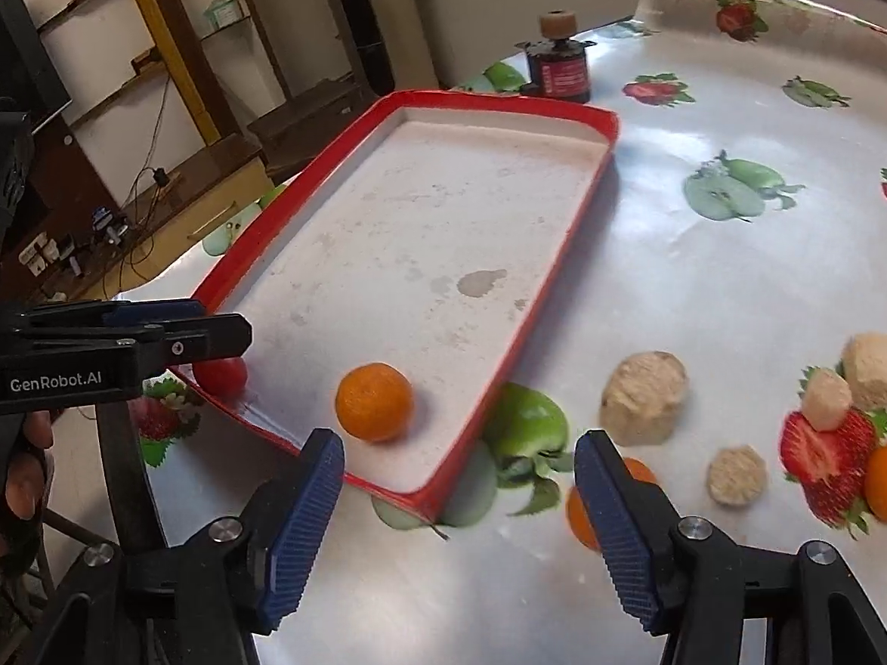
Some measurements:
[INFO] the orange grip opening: 1.4 inches
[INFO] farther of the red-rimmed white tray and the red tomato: The red-rimmed white tray
